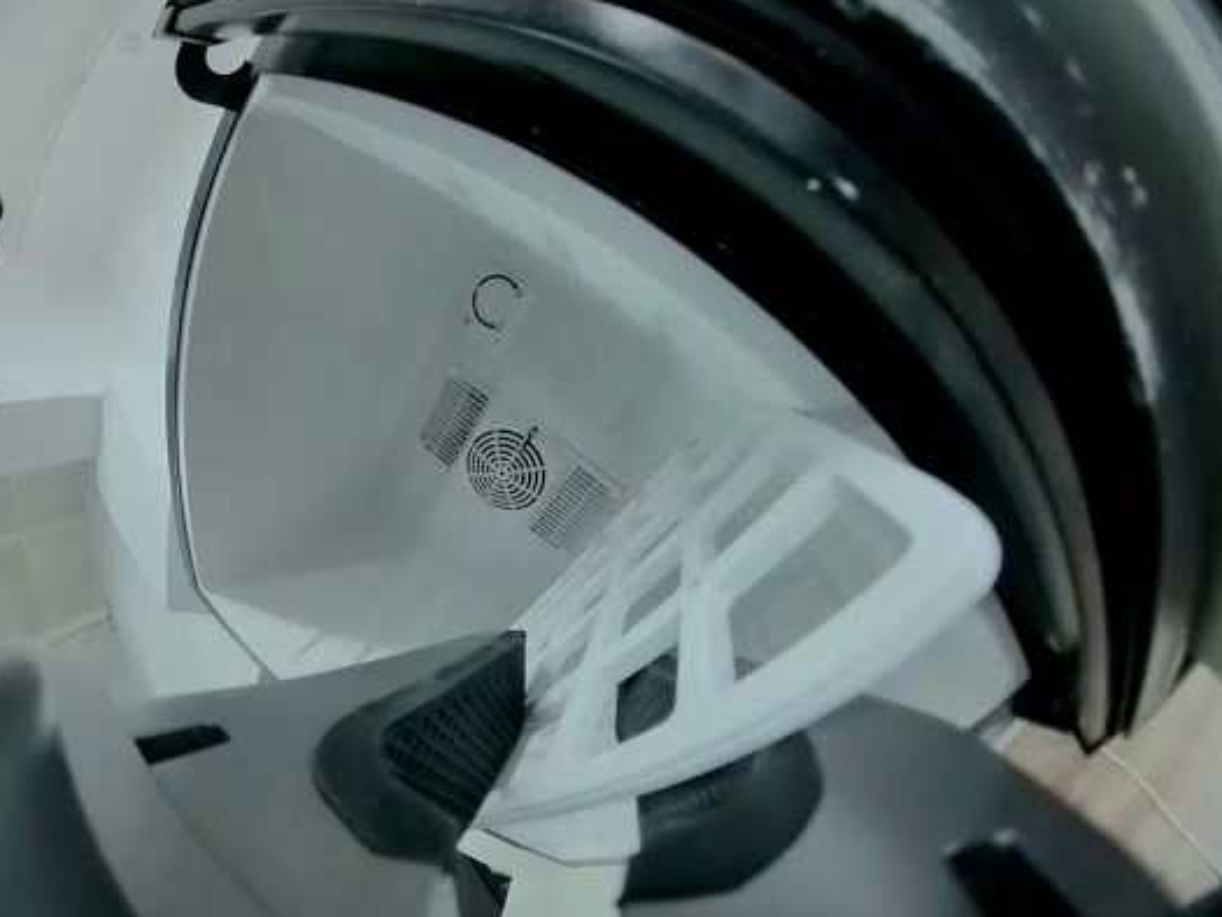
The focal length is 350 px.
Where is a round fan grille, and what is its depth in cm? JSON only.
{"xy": [506, 468], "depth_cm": 32.3}
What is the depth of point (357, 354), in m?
0.231
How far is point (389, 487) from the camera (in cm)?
36.6
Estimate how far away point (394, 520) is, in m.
0.380
